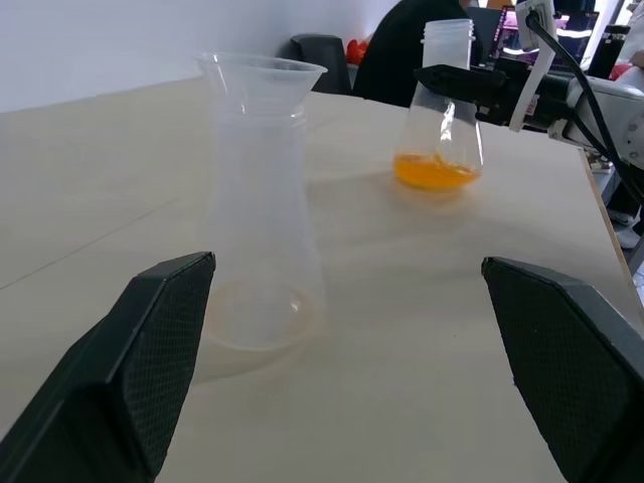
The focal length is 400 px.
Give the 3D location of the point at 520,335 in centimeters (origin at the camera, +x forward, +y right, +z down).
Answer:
(8.4, 4.2, 2.0)

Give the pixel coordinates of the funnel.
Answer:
(263, 81)

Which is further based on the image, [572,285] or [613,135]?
[613,135]

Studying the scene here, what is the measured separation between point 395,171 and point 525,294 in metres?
0.337

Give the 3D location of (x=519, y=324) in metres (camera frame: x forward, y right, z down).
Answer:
(0.085, 0.042, 0.018)

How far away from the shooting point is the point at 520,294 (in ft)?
0.277

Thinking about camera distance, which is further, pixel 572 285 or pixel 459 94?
pixel 459 94

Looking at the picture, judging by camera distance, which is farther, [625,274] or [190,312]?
[625,274]

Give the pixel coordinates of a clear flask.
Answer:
(442, 130)

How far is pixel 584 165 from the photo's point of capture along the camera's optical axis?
522 mm

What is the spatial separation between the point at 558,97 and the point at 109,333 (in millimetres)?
346

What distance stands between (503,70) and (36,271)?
367 millimetres

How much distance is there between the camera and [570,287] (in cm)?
7.3

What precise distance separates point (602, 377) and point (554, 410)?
0.014 metres

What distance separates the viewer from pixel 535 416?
0.254 ft

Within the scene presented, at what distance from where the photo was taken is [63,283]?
0.795 ft

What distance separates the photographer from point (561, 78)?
0.299m

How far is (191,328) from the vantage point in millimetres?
84

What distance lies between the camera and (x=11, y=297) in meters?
0.230
